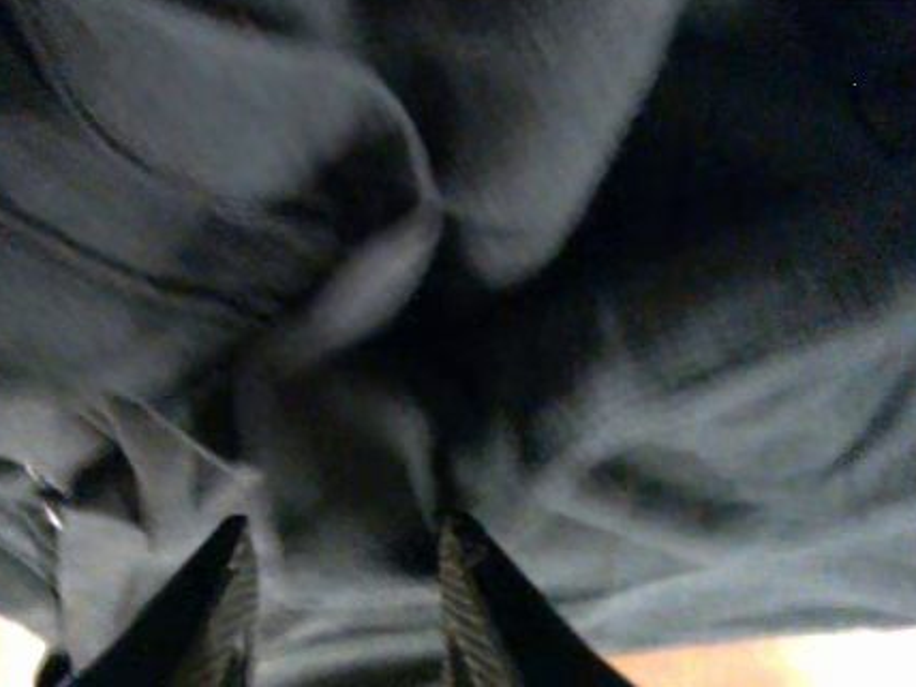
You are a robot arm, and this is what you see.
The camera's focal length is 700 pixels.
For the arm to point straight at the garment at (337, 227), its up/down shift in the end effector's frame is 0.035 metres up.
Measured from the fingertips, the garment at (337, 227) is 0.047 metres away.
